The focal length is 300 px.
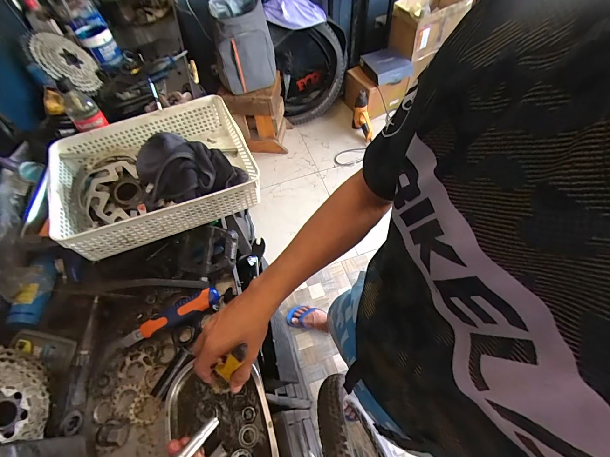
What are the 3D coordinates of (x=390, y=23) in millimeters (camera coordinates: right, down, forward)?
(511, -1230, 1798)

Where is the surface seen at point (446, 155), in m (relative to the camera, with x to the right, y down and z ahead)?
(0.108, -0.056, 0.229)

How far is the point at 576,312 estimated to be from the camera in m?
0.156

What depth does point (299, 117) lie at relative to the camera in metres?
1.924

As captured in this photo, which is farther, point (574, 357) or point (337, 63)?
point (337, 63)

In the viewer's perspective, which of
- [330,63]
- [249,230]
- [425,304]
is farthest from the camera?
[330,63]

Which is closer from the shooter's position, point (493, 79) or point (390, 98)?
point (493, 79)

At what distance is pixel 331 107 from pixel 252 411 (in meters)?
1.827

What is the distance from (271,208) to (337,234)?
1.279 metres

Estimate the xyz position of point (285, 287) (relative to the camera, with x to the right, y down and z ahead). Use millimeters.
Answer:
(-27, 84, 425)

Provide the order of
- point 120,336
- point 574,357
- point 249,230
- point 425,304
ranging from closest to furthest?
1. point 574,357
2. point 425,304
3. point 120,336
4. point 249,230

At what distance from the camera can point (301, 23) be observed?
1619mm

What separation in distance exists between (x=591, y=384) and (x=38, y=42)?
48.44 inches

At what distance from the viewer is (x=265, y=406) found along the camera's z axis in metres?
0.463

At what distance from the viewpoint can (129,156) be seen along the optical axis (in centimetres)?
53.8

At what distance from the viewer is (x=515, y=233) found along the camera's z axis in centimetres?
17.1

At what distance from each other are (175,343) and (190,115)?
0.443 m

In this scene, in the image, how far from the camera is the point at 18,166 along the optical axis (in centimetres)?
66.2

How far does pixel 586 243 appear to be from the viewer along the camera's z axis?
0.468ft

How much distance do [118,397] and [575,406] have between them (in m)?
0.592

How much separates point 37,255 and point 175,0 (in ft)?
3.874

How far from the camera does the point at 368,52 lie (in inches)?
70.12

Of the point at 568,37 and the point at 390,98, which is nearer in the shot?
the point at 568,37
